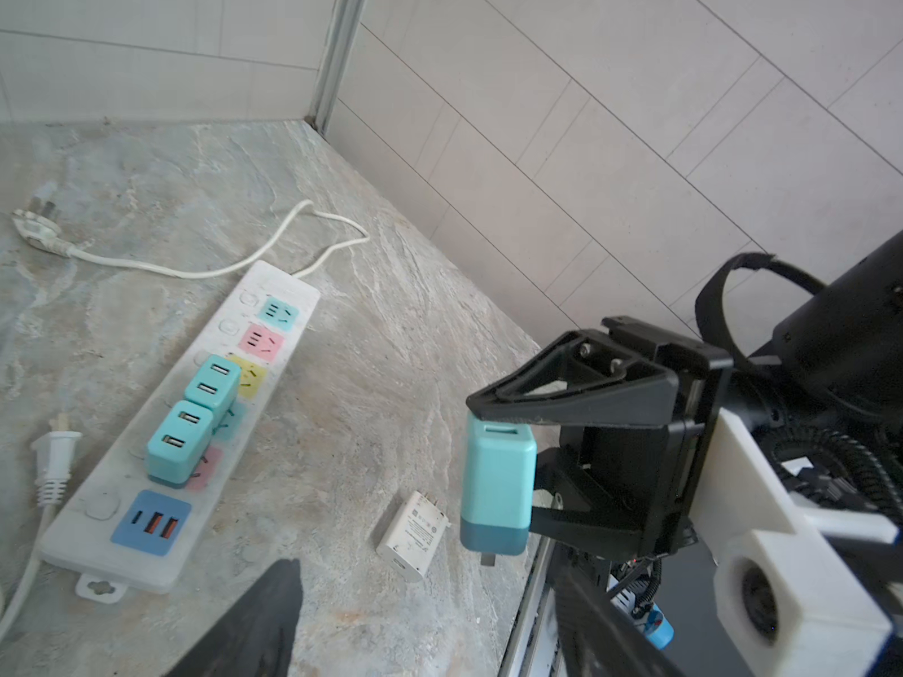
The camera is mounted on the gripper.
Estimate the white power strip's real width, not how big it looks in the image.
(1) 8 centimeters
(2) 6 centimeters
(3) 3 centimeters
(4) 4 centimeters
(1)
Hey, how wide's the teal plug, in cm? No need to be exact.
3 centimeters
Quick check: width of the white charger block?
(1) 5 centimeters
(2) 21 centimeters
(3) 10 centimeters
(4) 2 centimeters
(1)
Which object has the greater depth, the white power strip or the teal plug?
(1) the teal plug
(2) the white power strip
(2)
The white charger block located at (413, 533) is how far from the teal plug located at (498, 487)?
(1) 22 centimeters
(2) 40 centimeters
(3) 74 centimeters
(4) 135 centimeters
(1)
